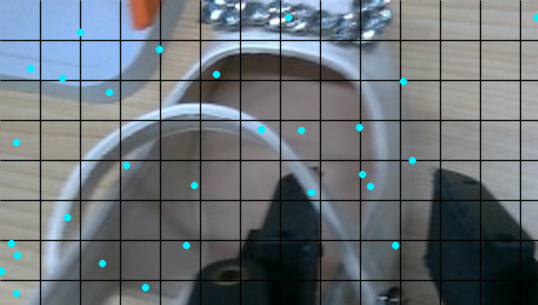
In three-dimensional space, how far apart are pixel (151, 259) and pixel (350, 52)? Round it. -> 8 centimeters
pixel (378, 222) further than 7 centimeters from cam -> Yes
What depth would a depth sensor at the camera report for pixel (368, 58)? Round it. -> 13 centimeters
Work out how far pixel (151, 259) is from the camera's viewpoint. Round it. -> 13 centimeters
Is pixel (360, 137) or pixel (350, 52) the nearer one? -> Pixel (350, 52)
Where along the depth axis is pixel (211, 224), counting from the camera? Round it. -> 15 centimeters
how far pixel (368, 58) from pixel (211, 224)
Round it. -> 7 centimeters
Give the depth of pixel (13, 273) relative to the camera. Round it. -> 17 centimeters
